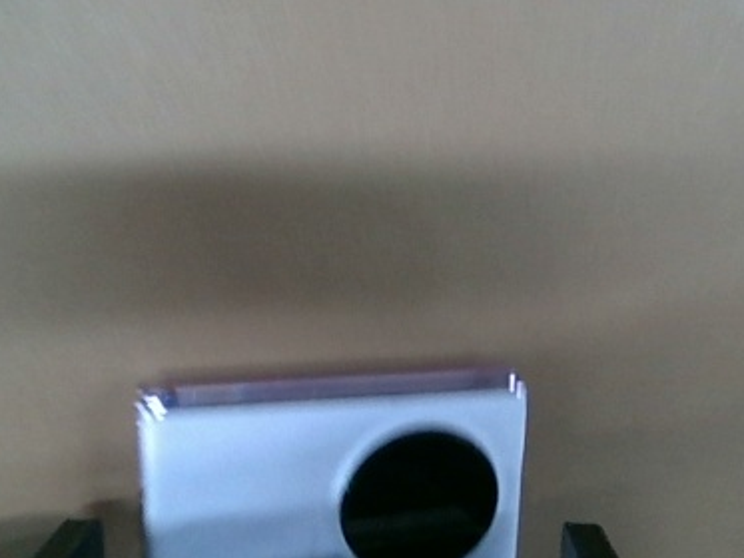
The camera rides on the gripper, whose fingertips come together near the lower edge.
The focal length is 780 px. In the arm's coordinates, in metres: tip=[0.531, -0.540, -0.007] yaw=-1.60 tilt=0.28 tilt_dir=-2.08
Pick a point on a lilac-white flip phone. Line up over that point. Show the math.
Lilac-white flip phone: at (248, 499)
Spot straight below the gripper: (334, 539)
Offset right in the image ≈ -0.019 m
Offset up in the image ≈ 0.018 m
Image right, in the arm's axes = (cos(yaw), sin(yaw)) = (cos(-1.60), sin(-1.60)) = (-0.029, -1.000)
Image up, in the arm's axes = (-sin(yaw), cos(yaw)) = (1.000, -0.029)
Move = offset right × image right + offset up × image up = -0.019 × (-0.029, -1.000) + 0.018 × (1.000, -0.029) = (0.019, 0.018) m
Goal = tip + move = (0.531, -0.540) + (0.019, 0.018) = (0.550, -0.522) m
Length of the move = √(0.019² + 0.018²) = 0.026 m
Already lined up (within 0.02 m)? 0.026 ≥ 0.02, so no
